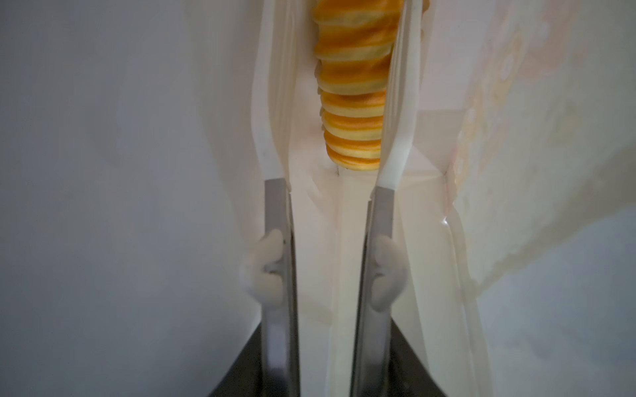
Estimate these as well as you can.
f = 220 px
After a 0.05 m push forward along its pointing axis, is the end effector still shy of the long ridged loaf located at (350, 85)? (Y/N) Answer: Y
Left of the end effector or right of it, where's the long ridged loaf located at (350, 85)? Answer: right
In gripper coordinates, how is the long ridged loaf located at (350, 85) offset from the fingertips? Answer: right 0.019 m; up 0.083 m; forward 0.084 m
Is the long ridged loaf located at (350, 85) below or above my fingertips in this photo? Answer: above
